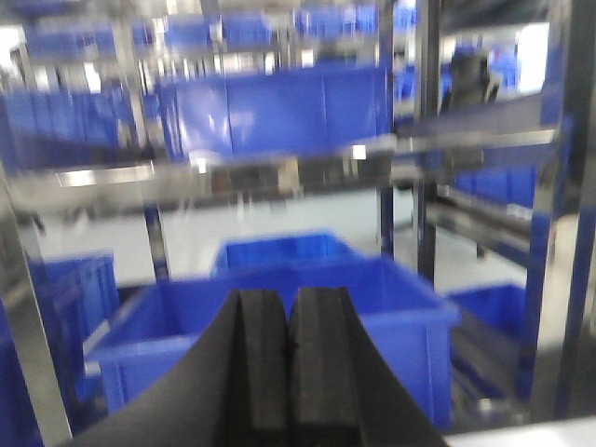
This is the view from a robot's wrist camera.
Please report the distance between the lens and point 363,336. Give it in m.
0.094m.

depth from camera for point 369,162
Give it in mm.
514mm.

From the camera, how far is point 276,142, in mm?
902mm.

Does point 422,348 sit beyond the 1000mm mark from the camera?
No.

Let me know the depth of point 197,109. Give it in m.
0.878m.

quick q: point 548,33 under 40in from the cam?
Yes.

